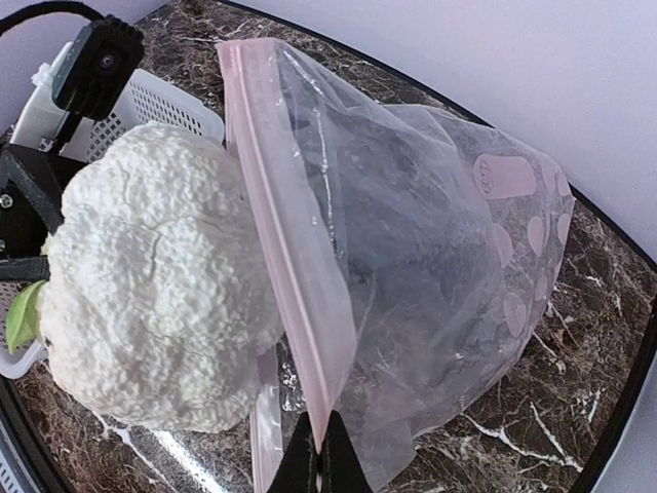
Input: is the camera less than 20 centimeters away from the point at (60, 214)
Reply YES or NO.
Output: YES
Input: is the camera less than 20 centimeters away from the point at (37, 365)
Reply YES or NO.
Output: NO
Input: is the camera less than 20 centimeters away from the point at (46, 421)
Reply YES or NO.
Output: NO
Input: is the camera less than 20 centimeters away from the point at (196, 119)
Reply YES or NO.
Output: NO
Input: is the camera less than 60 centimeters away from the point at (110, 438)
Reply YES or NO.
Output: YES
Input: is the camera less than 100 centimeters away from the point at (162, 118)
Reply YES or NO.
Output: YES
